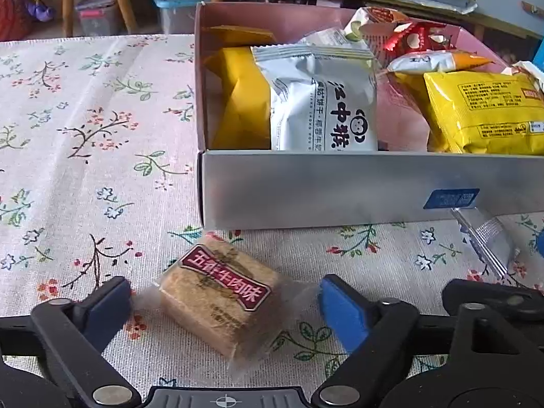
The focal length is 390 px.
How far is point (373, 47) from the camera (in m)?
0.237
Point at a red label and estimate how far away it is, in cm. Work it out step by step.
Pixel: (226, 278)
Endpoints: (189, 251), (262, 301)
Size in pixels = sqrt((262 - 189)**2 + (301 - 251)**2) = 88 px
Actual size ~ 3.5 cm
Distance from the camera = focal length * actual size / size in pixels = 390 * 3.5 / 88 = 15.5 cm
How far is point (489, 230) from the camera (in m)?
0.146
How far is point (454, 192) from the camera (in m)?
0.170
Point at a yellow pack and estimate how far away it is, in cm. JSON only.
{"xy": [491, 114], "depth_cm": 16.5}
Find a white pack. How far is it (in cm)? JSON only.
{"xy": [323, 103], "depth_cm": 16.5}
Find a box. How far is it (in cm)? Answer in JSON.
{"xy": [331, 189], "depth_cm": 16.5}
